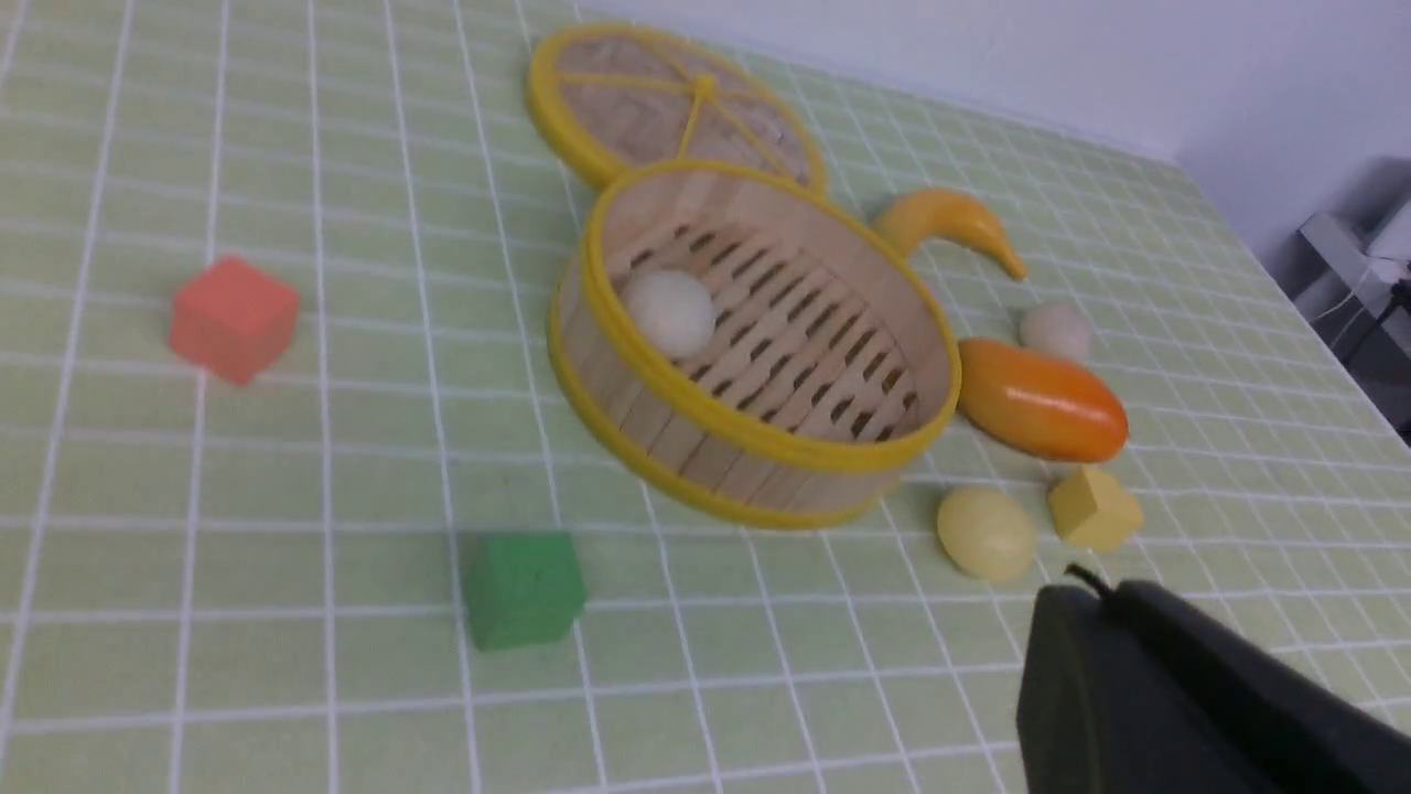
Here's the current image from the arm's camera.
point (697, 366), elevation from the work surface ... 3.0 cm
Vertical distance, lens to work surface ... 34.9 cm
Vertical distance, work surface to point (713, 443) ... 4.6 cm
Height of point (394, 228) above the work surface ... 0.0 cm
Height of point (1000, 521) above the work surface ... 3.9 cm
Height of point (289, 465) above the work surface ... 0.0 cm
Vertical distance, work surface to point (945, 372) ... 6.3 cm
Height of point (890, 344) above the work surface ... 3.8 cm
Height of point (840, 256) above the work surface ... 4.7 cm
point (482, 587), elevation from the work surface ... 2.0 cm
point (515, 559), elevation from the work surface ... 3.3 cm
